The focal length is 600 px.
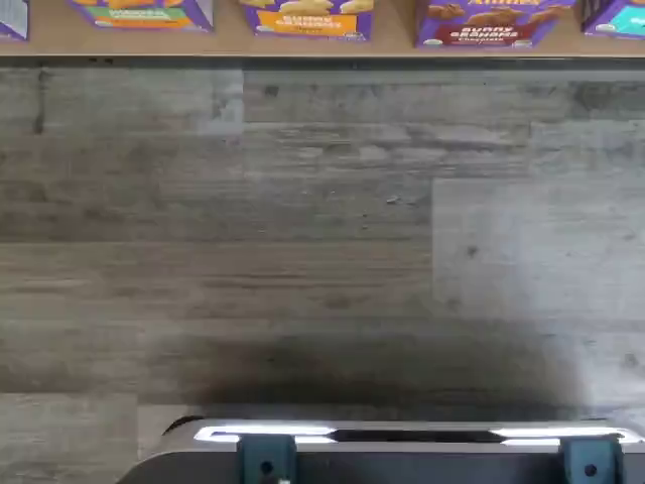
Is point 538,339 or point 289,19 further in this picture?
point 538,339

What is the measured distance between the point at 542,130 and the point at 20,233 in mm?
694

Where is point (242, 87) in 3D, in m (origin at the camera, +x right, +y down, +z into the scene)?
(-0.116, -0.217, 0.796)

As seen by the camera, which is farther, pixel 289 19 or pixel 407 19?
pixel 407 19

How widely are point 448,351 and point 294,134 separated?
1.142ft

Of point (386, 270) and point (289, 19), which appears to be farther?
point (386, 270)

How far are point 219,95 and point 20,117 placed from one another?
0.263m

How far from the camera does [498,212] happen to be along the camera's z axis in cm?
79.1

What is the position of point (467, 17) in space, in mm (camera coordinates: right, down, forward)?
(137, -238, 618)

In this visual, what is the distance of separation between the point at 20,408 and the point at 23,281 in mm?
168

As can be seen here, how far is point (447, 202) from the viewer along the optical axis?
79.3cm

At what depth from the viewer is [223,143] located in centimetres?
79.8

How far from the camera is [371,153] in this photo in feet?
2.605

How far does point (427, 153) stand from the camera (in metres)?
0.792

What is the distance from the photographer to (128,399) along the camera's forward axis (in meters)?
0.804

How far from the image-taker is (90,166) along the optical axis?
2.631 ft

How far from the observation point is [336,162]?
795 millimetres

